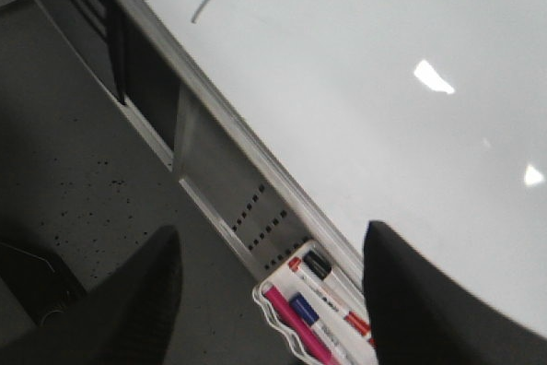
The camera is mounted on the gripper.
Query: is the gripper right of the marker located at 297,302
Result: no
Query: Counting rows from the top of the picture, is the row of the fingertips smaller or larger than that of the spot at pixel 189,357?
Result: smaller
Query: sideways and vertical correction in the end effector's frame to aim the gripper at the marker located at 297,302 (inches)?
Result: 0.9 in right; 10.2 in down
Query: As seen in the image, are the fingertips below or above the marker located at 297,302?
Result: above
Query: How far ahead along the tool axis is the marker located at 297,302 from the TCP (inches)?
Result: 11.0 in
